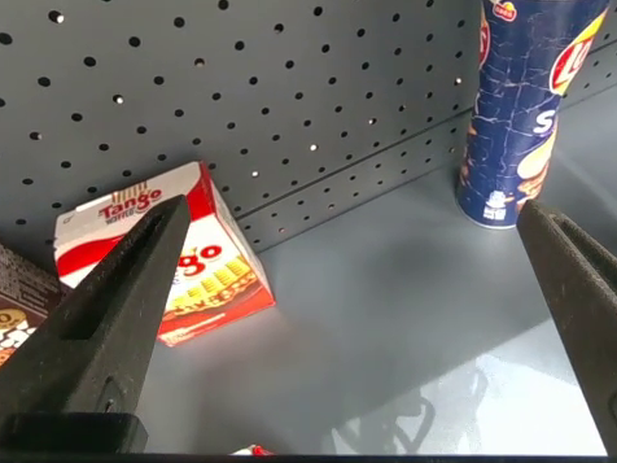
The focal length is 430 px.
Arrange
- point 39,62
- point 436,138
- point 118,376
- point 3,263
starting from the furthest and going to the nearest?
point 436,138 > point 3,263 > point 39,62 > point 118,376

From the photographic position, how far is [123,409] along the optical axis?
0.08 metres

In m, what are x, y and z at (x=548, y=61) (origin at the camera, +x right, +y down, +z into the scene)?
(0.148, -0.105, 0.255)

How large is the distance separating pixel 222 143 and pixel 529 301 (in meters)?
0.25

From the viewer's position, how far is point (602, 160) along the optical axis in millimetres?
363

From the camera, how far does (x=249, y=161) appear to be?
12.15 inches

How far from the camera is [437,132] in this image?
35.2cm

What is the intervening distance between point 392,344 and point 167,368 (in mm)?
177

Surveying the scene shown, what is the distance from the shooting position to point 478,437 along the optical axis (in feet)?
0.86

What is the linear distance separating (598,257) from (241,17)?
8.05 inches

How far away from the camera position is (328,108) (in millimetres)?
294

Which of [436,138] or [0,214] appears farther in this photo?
[436,138]

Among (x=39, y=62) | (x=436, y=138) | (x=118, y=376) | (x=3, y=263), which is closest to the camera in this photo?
(x=118, y=376)

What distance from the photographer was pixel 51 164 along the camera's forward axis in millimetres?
253

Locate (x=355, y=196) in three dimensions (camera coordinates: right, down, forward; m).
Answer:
(0.041, -0.030, 0.369)

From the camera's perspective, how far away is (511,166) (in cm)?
31.7

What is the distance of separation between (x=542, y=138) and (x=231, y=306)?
0.872 feet

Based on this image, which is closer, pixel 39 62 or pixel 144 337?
pixel 144 337

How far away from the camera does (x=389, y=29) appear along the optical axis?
0.874 ft

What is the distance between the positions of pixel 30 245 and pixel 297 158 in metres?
0.20

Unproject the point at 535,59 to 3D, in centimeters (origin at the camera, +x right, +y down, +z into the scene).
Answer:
(14.1, -10.7, 25.7)

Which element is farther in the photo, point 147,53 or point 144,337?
point 147,53

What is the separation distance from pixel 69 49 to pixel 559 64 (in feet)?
0.91
